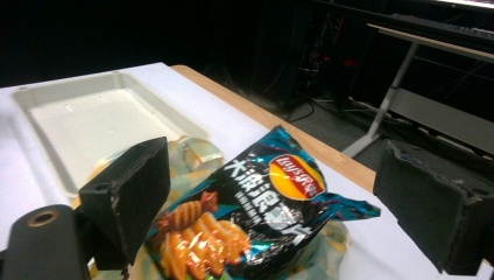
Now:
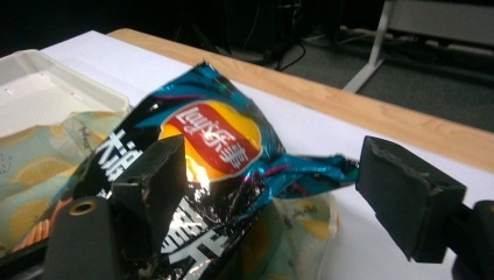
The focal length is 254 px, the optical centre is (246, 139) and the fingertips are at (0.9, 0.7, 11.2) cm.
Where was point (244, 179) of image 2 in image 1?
[315, 202]
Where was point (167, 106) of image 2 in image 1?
[269, 153]
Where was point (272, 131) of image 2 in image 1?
[325, 180]
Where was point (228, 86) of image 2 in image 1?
[298, 146]
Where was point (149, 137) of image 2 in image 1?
[263, 168]
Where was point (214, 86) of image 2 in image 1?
[289, 144]
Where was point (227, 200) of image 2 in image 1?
[308, 211]
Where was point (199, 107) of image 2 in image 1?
[289, 158]
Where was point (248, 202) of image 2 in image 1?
[318, 214]
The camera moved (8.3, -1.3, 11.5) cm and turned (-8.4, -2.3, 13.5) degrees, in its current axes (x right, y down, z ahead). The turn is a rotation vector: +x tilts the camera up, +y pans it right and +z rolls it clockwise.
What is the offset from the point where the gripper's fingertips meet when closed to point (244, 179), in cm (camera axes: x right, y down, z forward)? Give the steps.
Match in image 1: (315, 202)
Lens distortion: small
With the camera's turn undone = (315, 202) rotated by (8.4, 2.3, -13.5) degrees = (333, 146)
Parallax in x = 333 - 244 = 89 px
Pixels from centre = 333 - 246 = 87 px
Depth = (focal length * move right - pixels from centre * move ahead) / parallax = (254 * 8.3 - 87 * 11.5) / 89 = (2108.2 - 1000.5) / 89 = 1107.7 / 89 = 12.4 cm
Right of the camera = (x - centre x) * depth / focal length = (244 - 246) * 12.4 / 254 = -0.1 cm
Down from the camera = (y - centre y) * depth / focal length = (179 - 139) * 12.4 / 254 = 2.0 cm
Offset = (right, down, depth) - fingertips = (-0.1, 2.0, 12.4) - (0.9, 0.7, 11.2) = (-1.0, 1.3, 1.2) cm
If I closed now, would that point be between the fingertips? maybe
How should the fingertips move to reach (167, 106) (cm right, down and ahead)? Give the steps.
Match in image 1: (269, 153)
Lens distortion: small
With the camera's turn undone = (269, 153) rotated by (8.4, 2.3, -13.5) degrees = (278, 109)
Parallax in x = 278 - 167 = 111 px
Pixels from centre = 278 - 246 = 32 px
Depth = (focal length * move right - pixels from centre * move ahead) / parallax = (254 * 8.3 - 32 * 11.5) / 111 = (2108.2 - 368) / 111 = 1740.2 / 111 = 15.7 cm
Right of the camera = (x - centre x) * depth / focal length = (167 - 246) * 15.7 / 254 = -4.9 cm
Down from the camera = (y - centre y) * depth / focal length = (106 - 139) * 15.7 / 254 = -2.0 cm
Offset = (right, down, depth) - fingertips = (-4.9, -2.0, 15.7) - (0.9, 0.7, 11.2) = (-5.8, -2.7, 4.5) cm
If I closed now, would that point be between the fingertips? no
